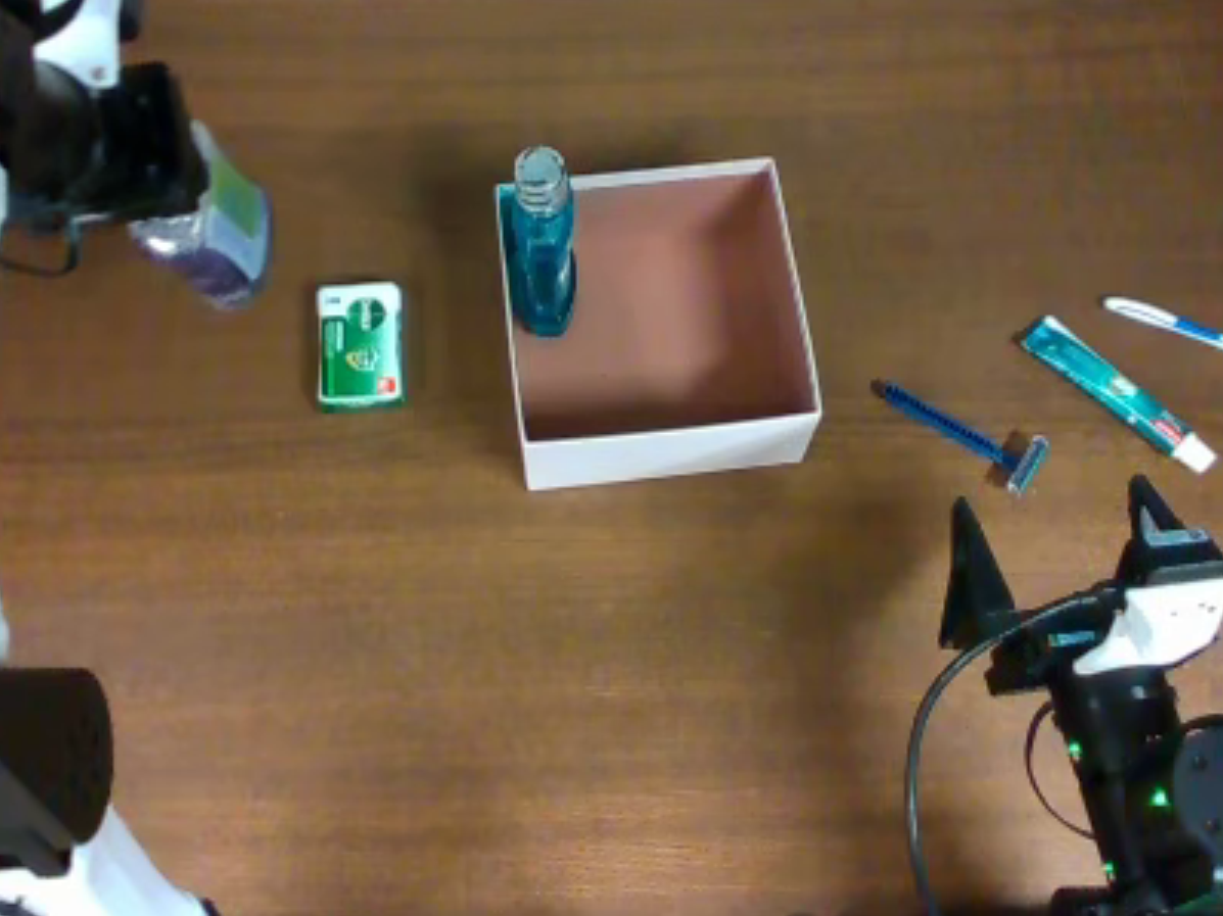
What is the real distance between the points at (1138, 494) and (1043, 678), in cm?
11.9
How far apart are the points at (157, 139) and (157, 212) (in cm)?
3.8
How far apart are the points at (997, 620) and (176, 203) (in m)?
0.449
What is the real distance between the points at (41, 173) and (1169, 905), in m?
0.590
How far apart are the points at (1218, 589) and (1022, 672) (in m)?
0.117
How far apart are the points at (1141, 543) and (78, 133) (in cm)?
58.5
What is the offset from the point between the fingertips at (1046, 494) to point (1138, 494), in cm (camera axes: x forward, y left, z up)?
-0.5, -4.9, 0.0
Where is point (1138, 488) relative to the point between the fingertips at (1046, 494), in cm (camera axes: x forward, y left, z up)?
-0.6, -4.9, 0.4
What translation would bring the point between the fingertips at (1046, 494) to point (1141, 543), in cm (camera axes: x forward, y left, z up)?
0.0, -5.2, -2.7
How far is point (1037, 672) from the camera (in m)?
0.714
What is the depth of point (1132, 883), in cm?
67.8
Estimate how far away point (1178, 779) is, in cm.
60.1
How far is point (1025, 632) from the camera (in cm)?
69.9
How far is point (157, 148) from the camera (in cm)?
64.4
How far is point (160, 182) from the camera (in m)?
0.643
